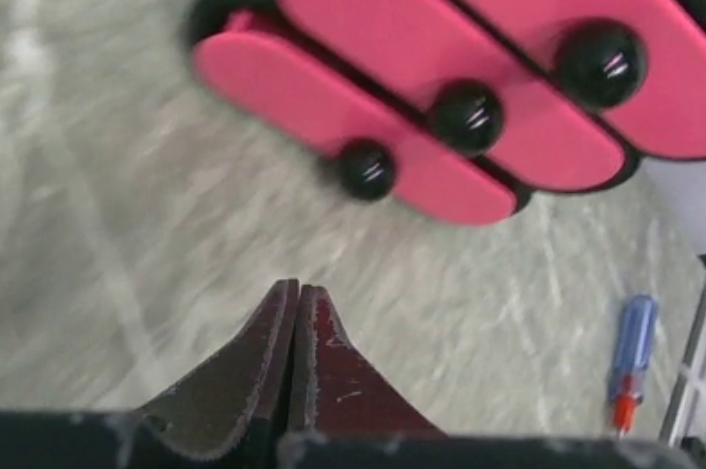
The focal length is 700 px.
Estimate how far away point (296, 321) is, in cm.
11.8
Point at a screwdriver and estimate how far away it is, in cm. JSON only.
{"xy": [638, 321], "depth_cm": 48.4}
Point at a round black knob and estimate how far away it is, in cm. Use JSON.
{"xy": [466, 115], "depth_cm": 26.8}
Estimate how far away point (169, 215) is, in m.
0.29
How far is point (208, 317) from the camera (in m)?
0.29
